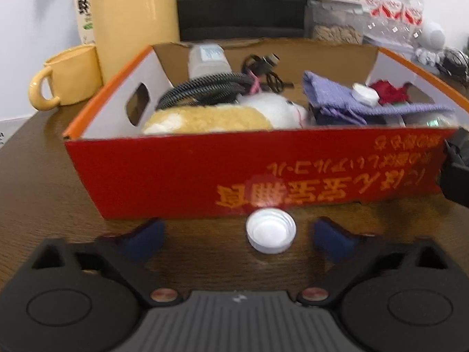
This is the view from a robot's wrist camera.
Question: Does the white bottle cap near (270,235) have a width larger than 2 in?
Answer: nope

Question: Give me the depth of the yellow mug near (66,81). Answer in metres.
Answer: 0.32 m

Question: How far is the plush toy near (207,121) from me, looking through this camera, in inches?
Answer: 7 in

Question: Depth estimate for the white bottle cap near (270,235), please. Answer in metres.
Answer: 0.15 m

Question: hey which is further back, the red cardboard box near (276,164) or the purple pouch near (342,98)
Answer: the purple pouch

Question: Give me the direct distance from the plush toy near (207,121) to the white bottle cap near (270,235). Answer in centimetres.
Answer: 8 cm

